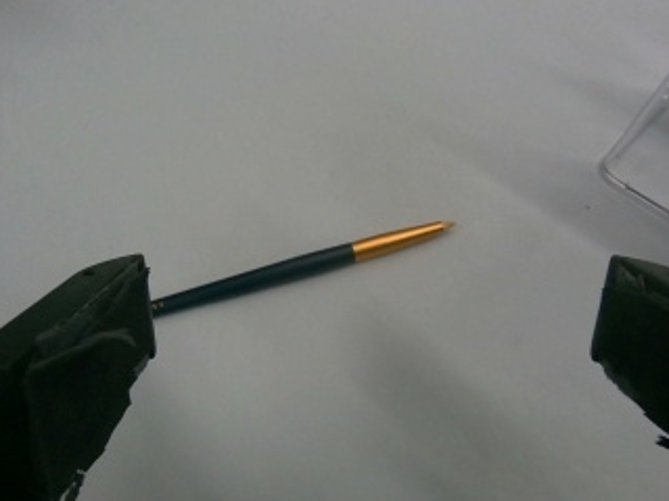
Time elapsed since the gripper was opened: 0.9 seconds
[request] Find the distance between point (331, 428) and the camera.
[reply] Point (331, 428) sits about 5.8 inches away.
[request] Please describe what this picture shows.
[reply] The picture shows a slender, dark implement with a gold-coloured tapered end lying on a pale surface between two dark gripper fingers, with part of a clear plastic object at the right edge.
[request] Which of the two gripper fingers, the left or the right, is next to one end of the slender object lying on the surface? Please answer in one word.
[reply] Left
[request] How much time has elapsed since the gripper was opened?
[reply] The elapsed time since the gripper was opened is 0.9 seconds.
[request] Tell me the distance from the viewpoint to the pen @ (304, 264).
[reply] Maybe 6.6 inches.
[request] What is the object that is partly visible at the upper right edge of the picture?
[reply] It is a clear plastic object with a rounded corner, possibly a container or a lid.
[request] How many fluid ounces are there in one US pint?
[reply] 16 US fluid ounces
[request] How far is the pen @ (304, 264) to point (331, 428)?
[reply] Approximately 2.3 inches.
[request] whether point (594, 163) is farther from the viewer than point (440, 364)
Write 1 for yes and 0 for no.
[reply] 1
